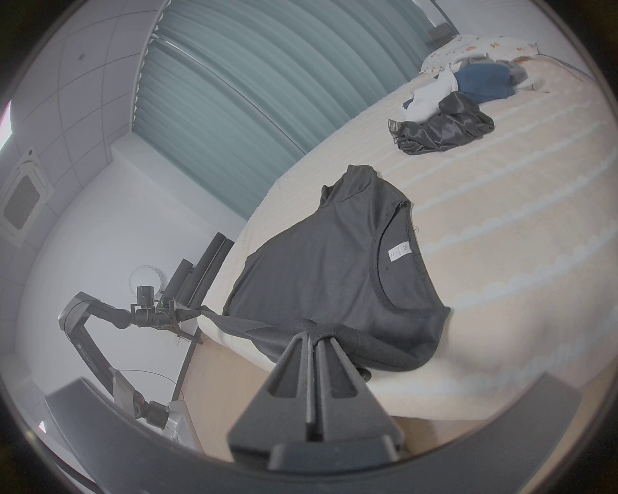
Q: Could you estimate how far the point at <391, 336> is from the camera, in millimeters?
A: Approx. 156 millimeters
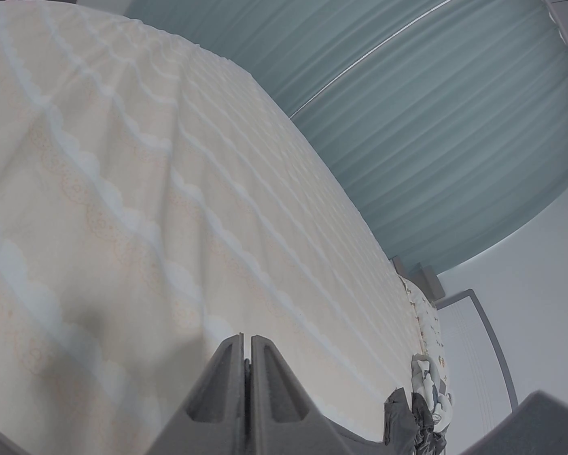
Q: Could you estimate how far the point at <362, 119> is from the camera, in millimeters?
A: Approx. 1167 millimeters
